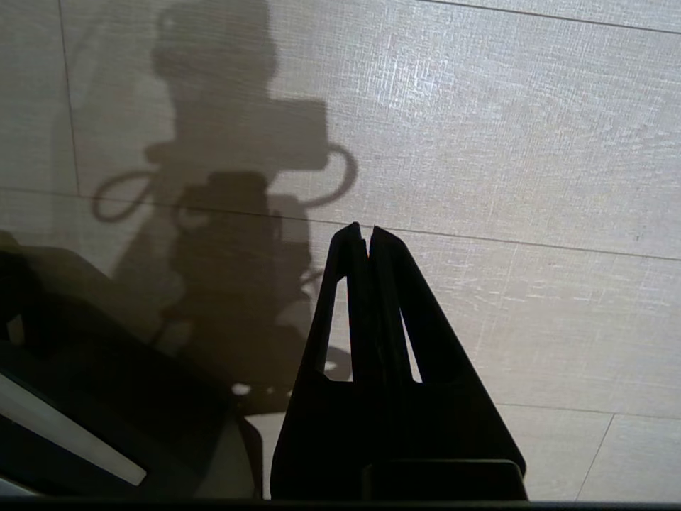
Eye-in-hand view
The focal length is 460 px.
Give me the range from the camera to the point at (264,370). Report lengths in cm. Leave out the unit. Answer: 51.7
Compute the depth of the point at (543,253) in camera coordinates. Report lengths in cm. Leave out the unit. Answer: 46.6
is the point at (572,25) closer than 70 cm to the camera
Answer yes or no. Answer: Yes
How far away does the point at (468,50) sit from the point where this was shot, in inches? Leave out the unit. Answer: 15.4
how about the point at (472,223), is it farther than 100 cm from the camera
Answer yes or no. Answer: No
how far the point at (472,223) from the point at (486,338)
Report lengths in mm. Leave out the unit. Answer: 138
